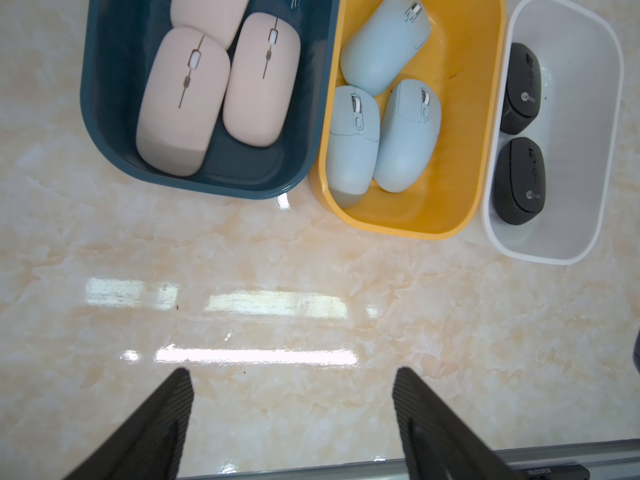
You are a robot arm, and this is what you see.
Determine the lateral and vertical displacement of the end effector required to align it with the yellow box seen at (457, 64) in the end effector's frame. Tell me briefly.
The gripper should go 174 millimeters right and 105 millimeters up.
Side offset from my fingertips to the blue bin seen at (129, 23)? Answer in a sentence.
Relative to the jaws, the side-to-side position of the blue bin is 130 millimeters left.
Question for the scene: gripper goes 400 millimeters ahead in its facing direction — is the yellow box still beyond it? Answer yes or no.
No
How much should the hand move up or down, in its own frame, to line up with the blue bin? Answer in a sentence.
The end-effector-frame vertical offset from the gripper line to the blue bin comes out to 127 millimeters up.
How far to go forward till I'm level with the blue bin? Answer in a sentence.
Measured along the approach axis, the fingertips are short of the blue bin by 198 millimeters.
